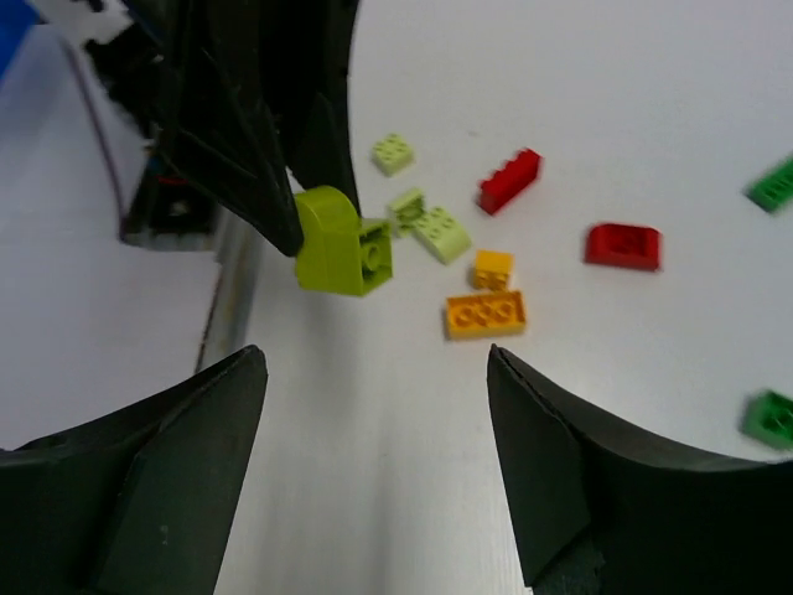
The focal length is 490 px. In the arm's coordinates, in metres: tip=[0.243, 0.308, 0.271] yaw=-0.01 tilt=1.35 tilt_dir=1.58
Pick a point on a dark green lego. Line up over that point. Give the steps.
Dark green lego: at (770, 414)
Where the gripper would land: (419, 471)
Gap right in the image ≈ 0.256 m
Gap up in the image ≈ 0.033 m
Image right, in the arm's axes = (cos(yaw), sin(yaw)) = (cos(-0.01), sin(-0.01)) = (1.000, -0.010)
Image up, in the arm's axes = (-sin(yaw), cos(yaw)) = (0.010, 1.000)
Move = gap right · image right + gap up · image up = 0.256 · (1.000, -0.010) + 0.033 · (0.010, 1.000) = (0.256, 0.030) m
Goal = tip + move = (0.243, 0.308) + (0.256, 0.030) = (0.499, 0.338) m
Length of the move = √(0.256² + 0.030²) = 0.258 m
Lined up to begin with (within 0.02 m)? 0.258 ≥ 0.02, so no
